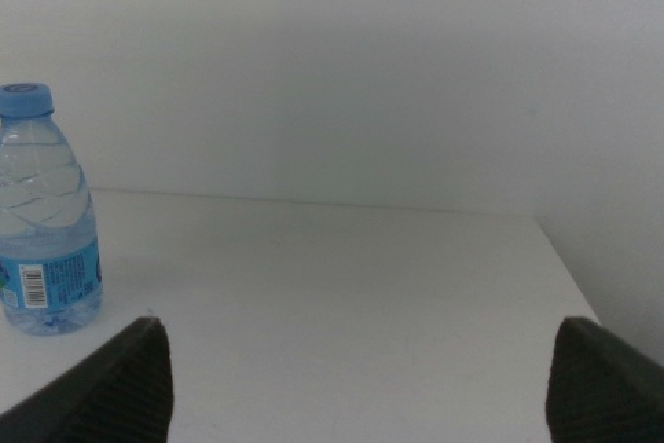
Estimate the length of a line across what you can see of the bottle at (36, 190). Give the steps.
Actual span ≈ 16.8 cm
Edges: (24, 82), (54, 334)
Span in pixels = √((54 - 24)² + (334 - 82)²) = 254 px
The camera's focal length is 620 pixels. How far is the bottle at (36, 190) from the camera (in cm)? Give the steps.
Distance from the camera = focal length × actual span / span in pixels = 620 × 16.8 / 254 = 41.0 cm
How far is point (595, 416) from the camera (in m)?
0.101
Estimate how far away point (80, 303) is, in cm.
42.8
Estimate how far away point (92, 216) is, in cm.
43.3
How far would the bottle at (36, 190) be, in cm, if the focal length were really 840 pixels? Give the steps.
Distance from the camera = focal length × actual span / span in pixels = 840 × 16.8 / 254 = 55.6 cm
